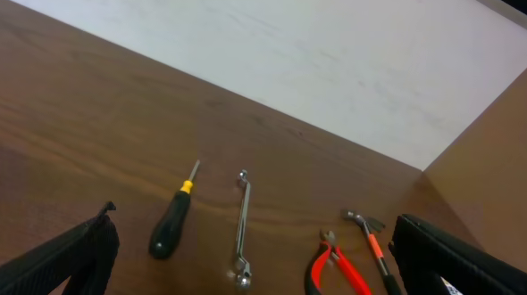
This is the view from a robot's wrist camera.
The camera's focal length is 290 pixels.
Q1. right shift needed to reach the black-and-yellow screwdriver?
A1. no

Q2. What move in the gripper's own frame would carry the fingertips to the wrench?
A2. I'd say 0.9 cm to the left, 15.8 cm down and 11.7 cm forward.

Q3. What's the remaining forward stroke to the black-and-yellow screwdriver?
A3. Around 12.1 cm forward.

